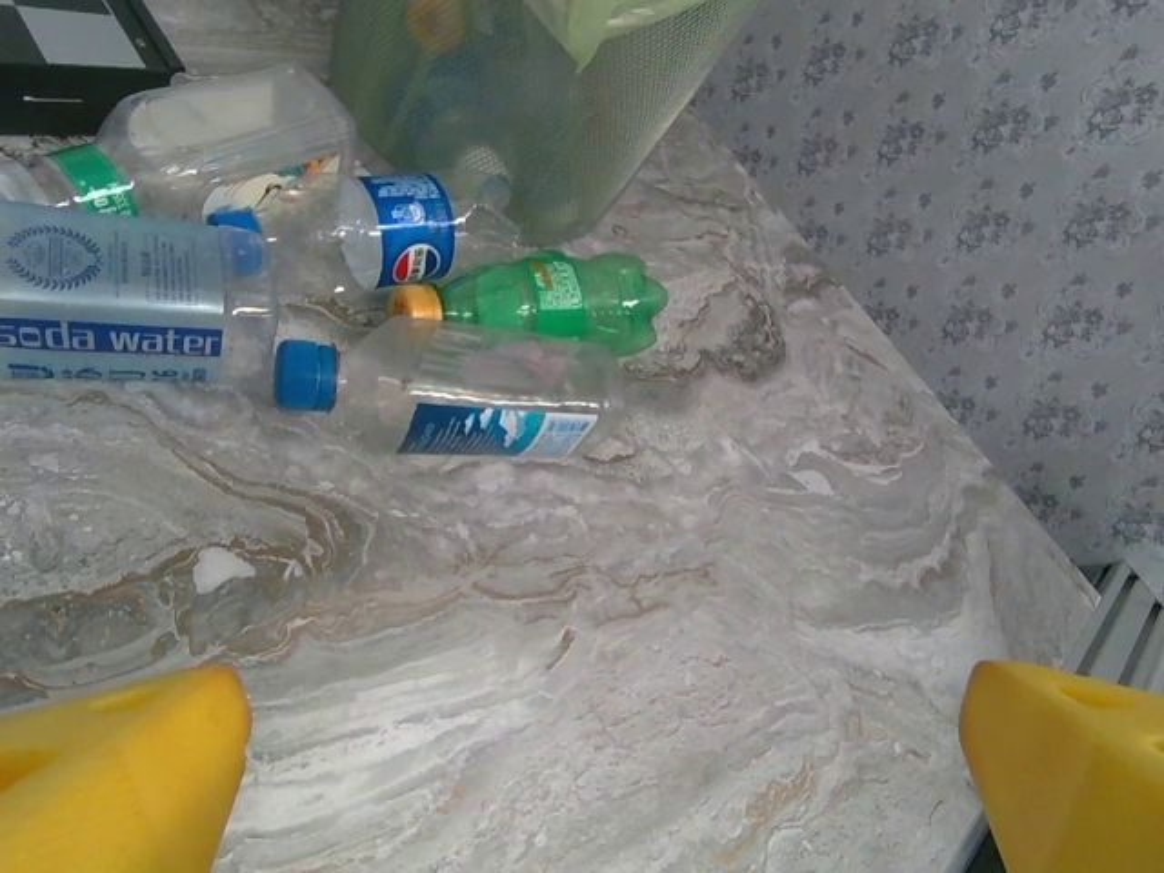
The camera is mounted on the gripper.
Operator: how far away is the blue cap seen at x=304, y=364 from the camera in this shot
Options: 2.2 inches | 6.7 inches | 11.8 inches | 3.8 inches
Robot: 11.8 inches
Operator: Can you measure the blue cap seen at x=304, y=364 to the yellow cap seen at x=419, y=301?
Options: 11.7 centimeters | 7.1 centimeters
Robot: 7.1 centimeters
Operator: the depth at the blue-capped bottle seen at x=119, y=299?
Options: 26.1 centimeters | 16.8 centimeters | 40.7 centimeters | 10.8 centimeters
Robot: 26.1 centimeters
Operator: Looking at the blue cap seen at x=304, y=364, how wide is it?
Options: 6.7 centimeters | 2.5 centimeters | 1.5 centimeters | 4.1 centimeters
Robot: 2.5 centimeters
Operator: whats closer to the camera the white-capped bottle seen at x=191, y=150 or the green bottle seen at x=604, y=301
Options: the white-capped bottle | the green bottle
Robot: the white-capped bottle
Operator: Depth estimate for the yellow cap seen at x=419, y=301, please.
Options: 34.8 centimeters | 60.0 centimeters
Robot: 34.8 centimeters
